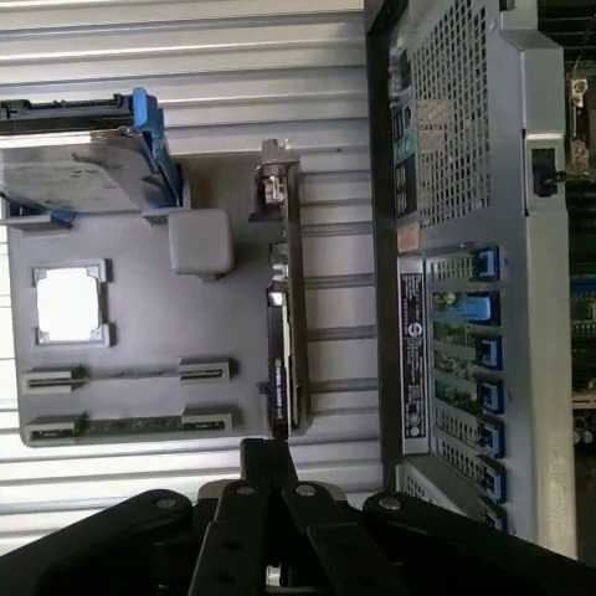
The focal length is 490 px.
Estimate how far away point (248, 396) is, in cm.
35.9
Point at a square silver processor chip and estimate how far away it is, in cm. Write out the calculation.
Location: (70, 294)
Edges: (70, 268), (73, 342)
Size in pixels = √((73 − 70)² + (342 − 268)²) = 74 px
Physical size ≈ 5.3 cm
Distance from the camera = focal length × physical size ÷ size in pixels = 490 × 5.3 ÷ 74 = 35.1 cm
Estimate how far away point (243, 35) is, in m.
0.369
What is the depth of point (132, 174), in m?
0.264
